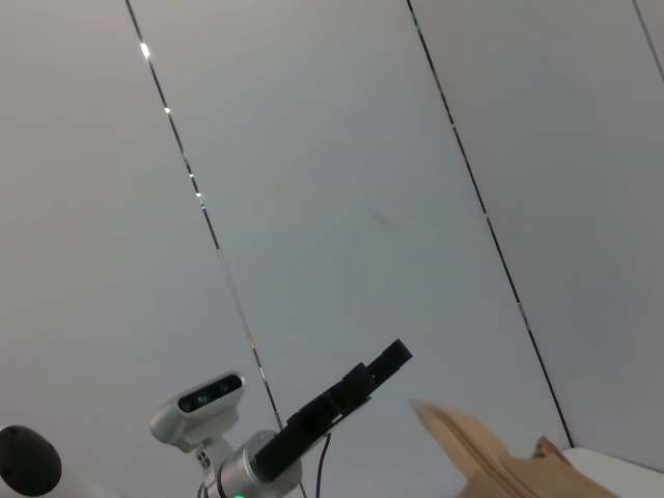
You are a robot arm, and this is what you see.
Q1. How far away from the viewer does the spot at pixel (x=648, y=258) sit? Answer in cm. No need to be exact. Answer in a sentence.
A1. That's 71 cm.

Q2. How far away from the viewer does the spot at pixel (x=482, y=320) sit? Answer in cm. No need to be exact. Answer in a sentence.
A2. That's 94 cm.

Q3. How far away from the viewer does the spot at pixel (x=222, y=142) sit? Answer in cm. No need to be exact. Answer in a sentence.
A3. That's 88 cm.

